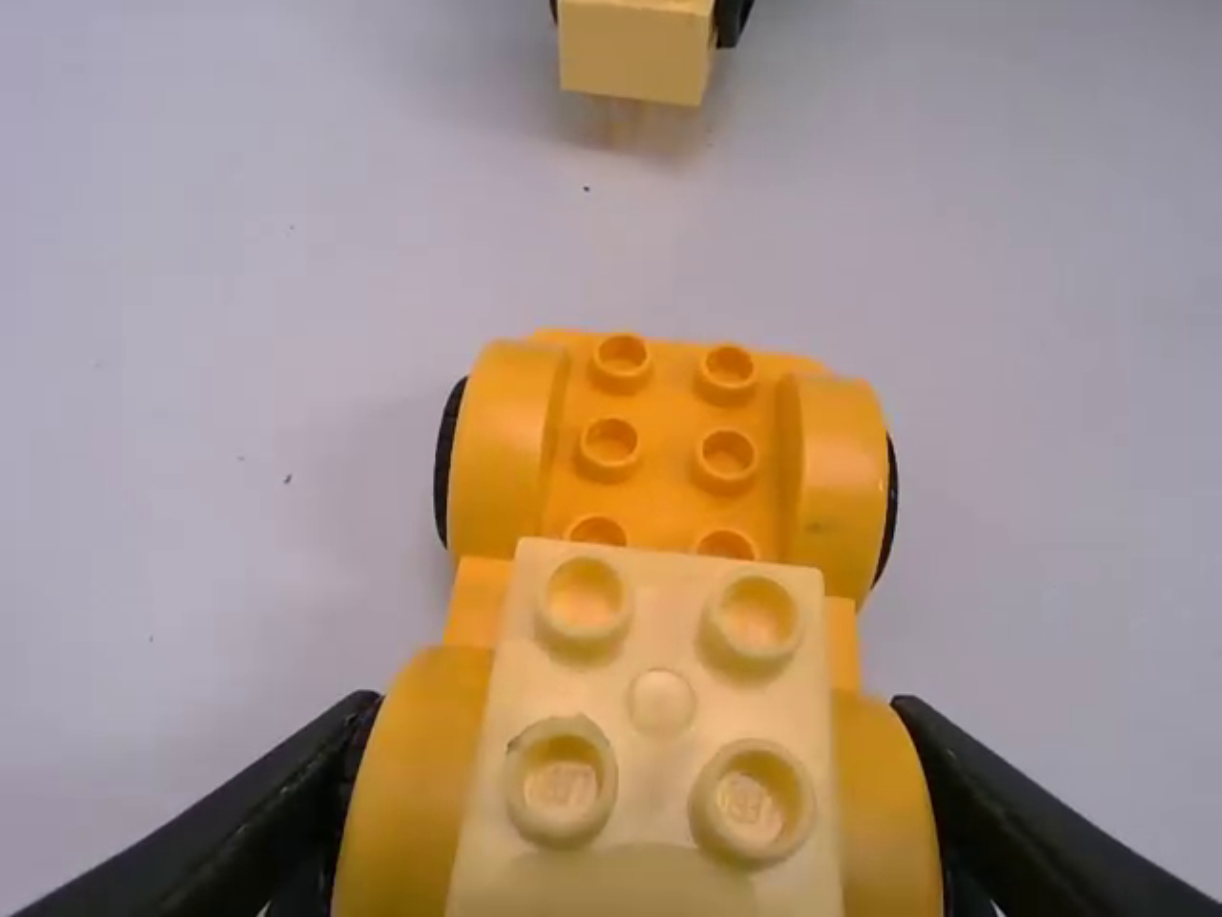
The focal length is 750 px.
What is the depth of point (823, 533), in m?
0.094
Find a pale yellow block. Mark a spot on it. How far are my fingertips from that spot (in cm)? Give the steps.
Where the fingertips would meet: at (631, 736), depth ≈ 9.5 cm
Pale yellow block: at (655, 778), depth ≈ 6.5 cm
Forward = object depth − fingertip depth = 6.5 − 9.5 = -3.0 cm
Right of the fingertips ≈ 0.2 cm
Down from the fingertips ≈ -0.7 cm
Total distance = √(forward² + right² + down²) = √((-3.0)² + 0.2² + (-0.7)²) = 3.1 cm
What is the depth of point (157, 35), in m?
0.199
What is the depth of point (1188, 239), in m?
0.180
